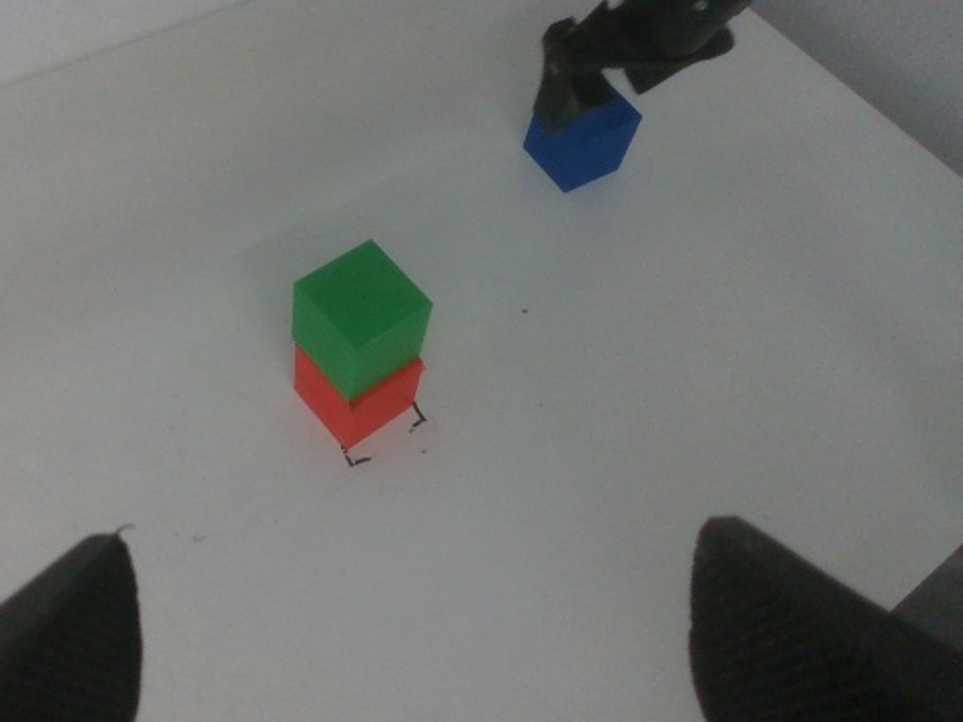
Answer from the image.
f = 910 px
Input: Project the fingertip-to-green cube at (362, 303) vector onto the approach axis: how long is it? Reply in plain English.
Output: About 32 cm along the axis.
